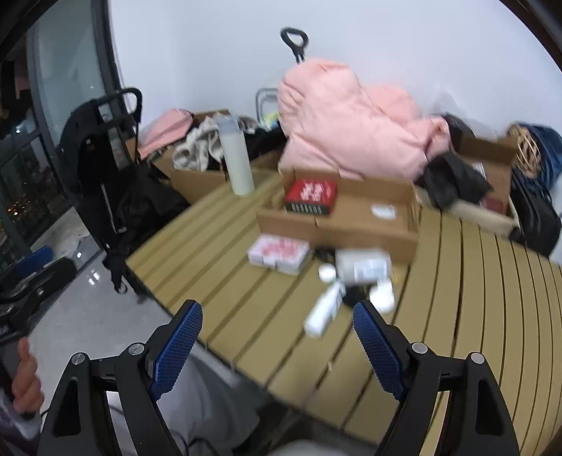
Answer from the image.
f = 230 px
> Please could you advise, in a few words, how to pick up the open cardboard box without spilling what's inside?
Keep it level and support its base
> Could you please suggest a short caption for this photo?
Cluttered tabletop seen by a gripper
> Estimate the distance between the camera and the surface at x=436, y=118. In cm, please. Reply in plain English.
Estimated at 46.0cm.
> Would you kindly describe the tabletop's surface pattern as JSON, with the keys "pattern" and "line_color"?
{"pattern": "parallel stripes", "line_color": "dark"}
